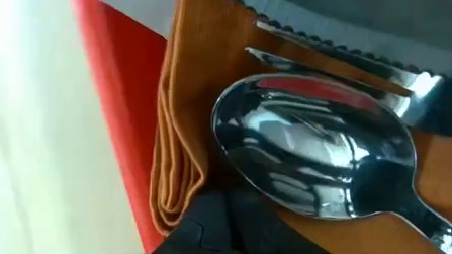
What about the brown napkin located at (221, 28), within 0.02 meters of the jaw tips? (yes/no)
Answer:
No
What is the separation between the fingertips and the spoon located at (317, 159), in m?
Answer:
0.03 meters
